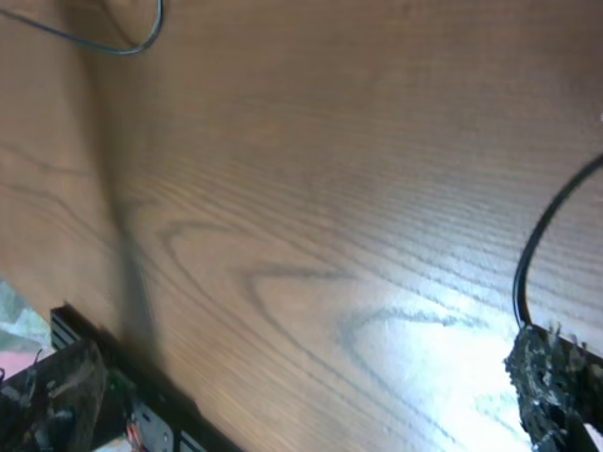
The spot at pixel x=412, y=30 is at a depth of 22.3 cm.
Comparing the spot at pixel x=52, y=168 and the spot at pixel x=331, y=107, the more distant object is the spot at pixel x=52, y=168.
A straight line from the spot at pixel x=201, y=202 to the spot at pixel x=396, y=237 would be 18.2 cm long.
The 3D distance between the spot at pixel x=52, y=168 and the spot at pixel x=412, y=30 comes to 50.8 cm.
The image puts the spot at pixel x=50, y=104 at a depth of 51.6 cm.
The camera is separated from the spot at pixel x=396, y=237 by 24.6 cm.
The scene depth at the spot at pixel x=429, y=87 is 22.2 cm.
